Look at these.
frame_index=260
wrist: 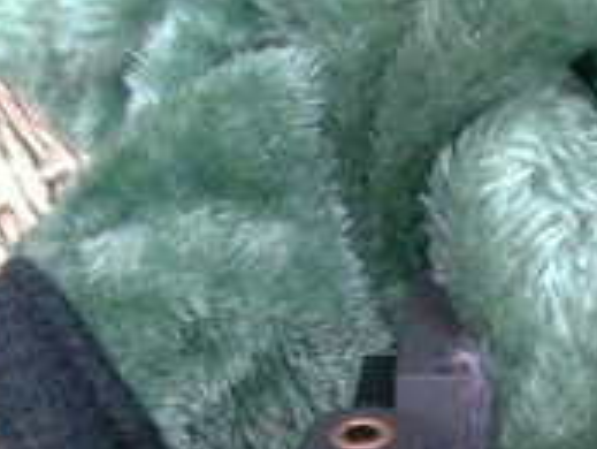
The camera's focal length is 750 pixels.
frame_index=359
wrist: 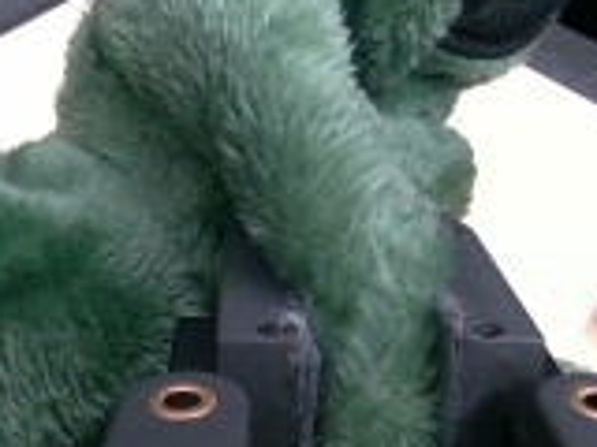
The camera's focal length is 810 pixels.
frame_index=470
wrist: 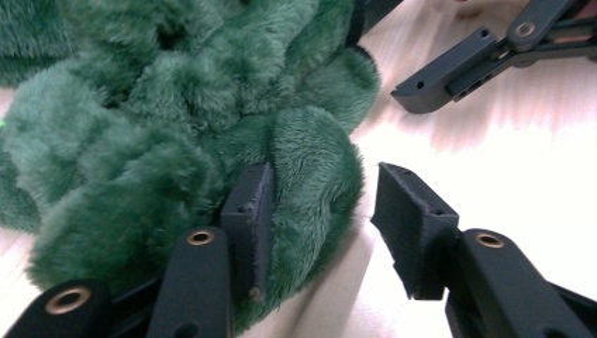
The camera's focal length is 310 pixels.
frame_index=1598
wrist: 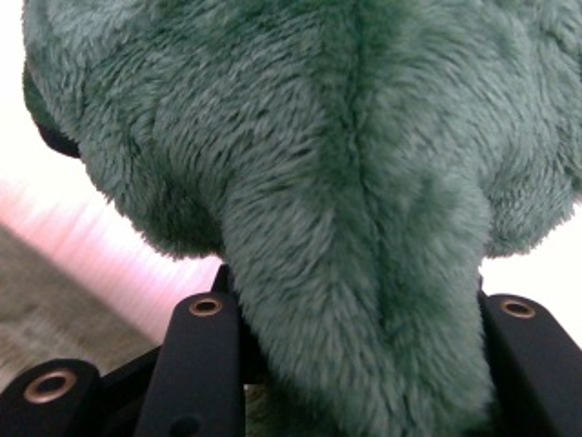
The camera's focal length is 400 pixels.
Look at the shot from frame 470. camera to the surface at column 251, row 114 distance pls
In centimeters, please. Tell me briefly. It's roughly 10.9 centimetres from the lens.
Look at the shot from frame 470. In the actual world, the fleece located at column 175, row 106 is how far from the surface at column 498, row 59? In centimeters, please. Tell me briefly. Around 12.0 centimetres.
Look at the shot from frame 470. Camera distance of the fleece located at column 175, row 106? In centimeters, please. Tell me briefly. Depth: 9.7 centimetres.
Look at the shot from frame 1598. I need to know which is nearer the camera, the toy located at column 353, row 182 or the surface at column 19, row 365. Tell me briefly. The toy located at column 353, row 182 is in front.
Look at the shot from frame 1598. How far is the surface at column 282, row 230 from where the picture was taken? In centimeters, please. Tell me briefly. That's 6.6 centimetres.
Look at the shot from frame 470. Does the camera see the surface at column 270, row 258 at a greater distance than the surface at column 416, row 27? no
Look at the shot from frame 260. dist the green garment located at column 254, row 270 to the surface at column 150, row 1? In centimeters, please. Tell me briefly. About 4.1 centimetres, straight-line.
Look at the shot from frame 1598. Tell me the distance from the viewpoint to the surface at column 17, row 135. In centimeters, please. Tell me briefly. Around 28.2 centimetres.
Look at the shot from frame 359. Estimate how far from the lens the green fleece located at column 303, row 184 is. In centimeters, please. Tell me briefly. Roughly 8.9 centimetres.
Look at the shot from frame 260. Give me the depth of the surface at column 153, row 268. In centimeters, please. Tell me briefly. It's 10.2 centimetres away.
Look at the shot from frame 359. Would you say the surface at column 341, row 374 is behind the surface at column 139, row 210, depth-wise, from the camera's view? no
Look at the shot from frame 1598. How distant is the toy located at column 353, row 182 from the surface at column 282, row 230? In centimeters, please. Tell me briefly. Around 1.4 centimetres, point to point.
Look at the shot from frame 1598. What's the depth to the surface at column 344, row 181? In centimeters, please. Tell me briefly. I'd say 6.4 centimetres.
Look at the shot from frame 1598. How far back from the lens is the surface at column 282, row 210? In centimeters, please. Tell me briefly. It's 6.6 centimetres away.
